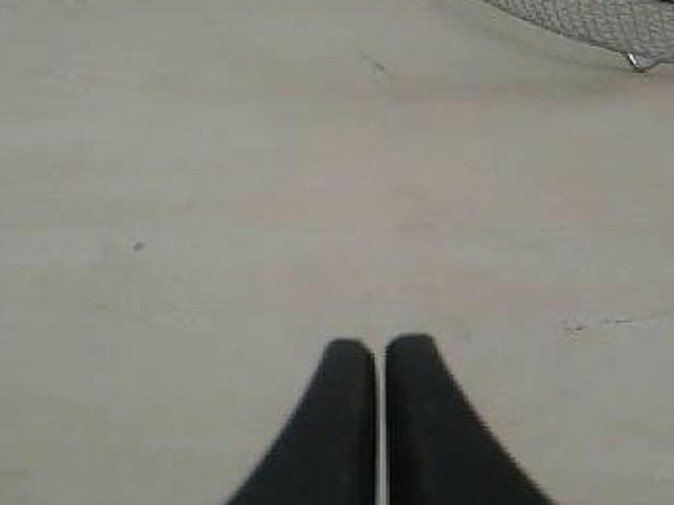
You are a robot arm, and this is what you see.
**Question:** how far the surface at 179,93 from the surface at 561,413
**Answer:** 261 millimetres

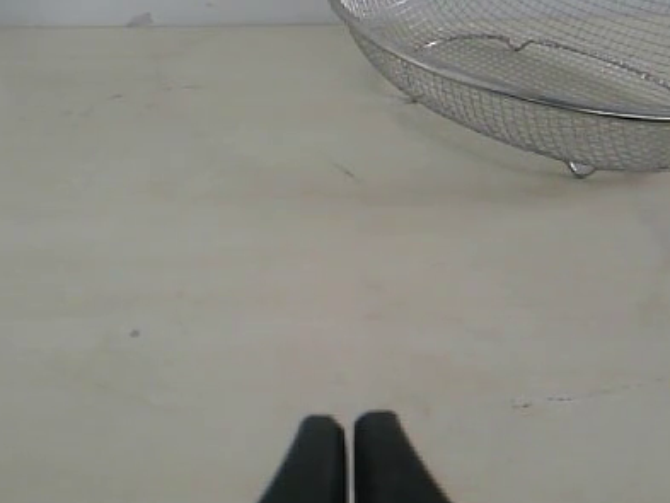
**Question:** how far the surface at 150,99 from the surface at 89,195
**Answer:** 121 millimetres

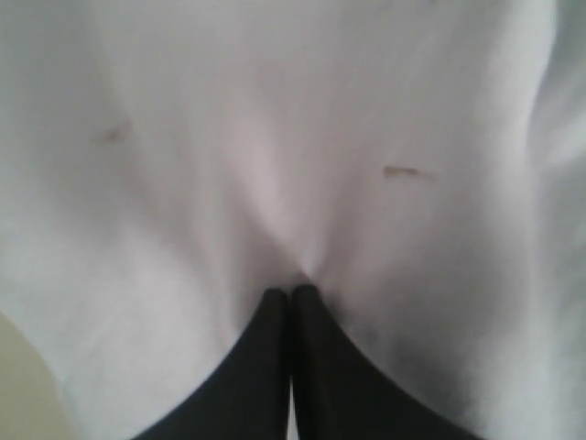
**Question:** how far the surface at 434,98 from the surface at 121,203
**Answer:** 87 millimetres

